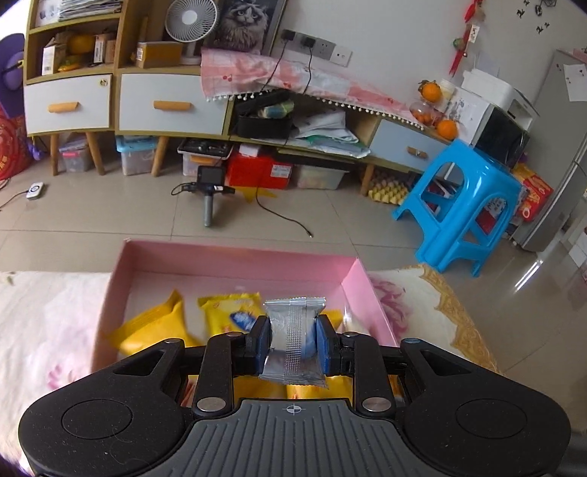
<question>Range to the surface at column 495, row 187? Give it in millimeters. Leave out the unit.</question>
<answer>798</answer>
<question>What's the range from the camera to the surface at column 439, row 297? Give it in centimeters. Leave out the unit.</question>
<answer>37.5</answer>
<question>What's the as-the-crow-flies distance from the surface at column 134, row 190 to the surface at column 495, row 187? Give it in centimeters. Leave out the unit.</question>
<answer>126.6</answer>
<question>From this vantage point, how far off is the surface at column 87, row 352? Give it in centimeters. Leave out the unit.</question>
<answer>18.7</answer>
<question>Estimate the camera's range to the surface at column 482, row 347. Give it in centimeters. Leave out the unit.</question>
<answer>31.6</answer>
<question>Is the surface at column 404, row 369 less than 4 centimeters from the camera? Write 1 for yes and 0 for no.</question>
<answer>0</answer>
